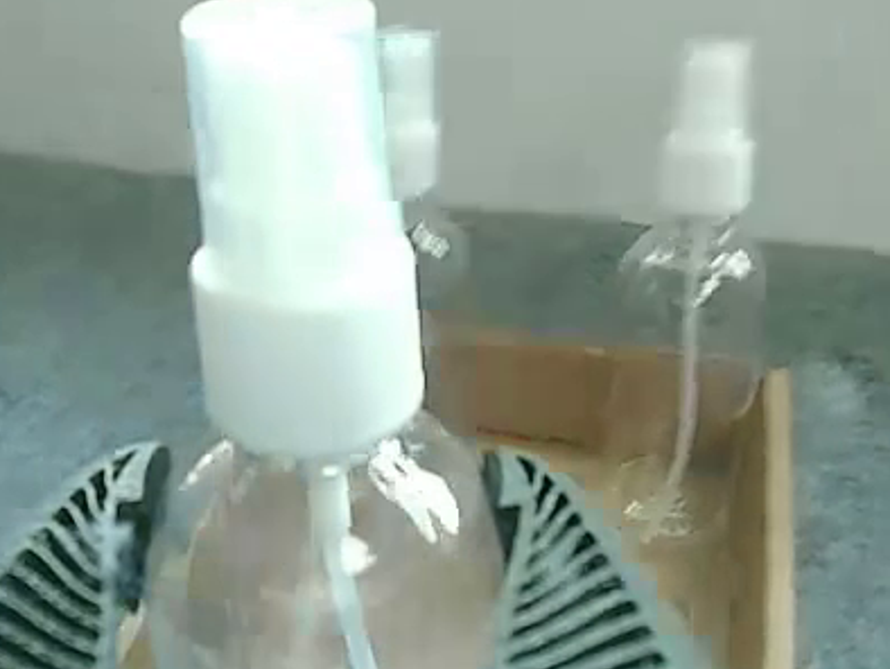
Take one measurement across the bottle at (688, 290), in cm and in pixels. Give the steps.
Physical size ≈ 3.8 cm
Edges: (619, 286), (761, 296)
Size in pixels = √((761 − 619)² + (296 − 286)²) = 142 px
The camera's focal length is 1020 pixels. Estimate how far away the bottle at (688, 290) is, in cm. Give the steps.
Distance from the camera = focal length × physical size ÷ size in pixels = 1020 × 3.8 ÷ 142 = 27.3 cm
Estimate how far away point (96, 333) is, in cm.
43.7
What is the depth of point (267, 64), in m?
0.089
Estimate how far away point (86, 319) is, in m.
0.447
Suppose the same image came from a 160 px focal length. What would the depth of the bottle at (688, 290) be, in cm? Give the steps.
Distance from the camera = focal length × physical size ÷ size in pixels = 160 × 3.8 ÷ 142 = 4.3 cm
